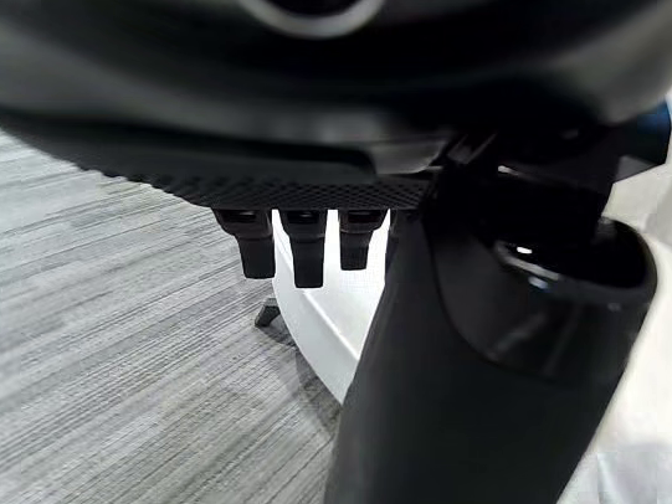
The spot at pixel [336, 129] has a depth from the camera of 0.06m.
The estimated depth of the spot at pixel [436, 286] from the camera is 0.07m.
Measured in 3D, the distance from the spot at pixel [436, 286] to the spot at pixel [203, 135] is 0.05m.
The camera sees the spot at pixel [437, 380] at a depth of 0.07m.
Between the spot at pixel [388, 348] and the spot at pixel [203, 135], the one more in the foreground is the spot at pixel [203, 135].
